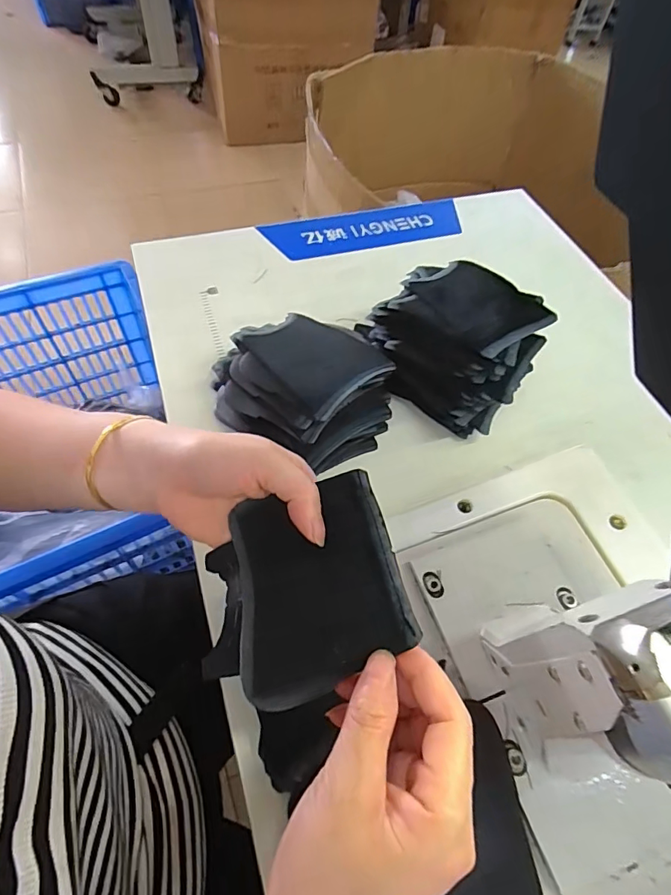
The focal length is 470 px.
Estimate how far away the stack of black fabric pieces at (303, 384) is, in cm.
41.4
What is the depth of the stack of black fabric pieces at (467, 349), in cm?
44.6
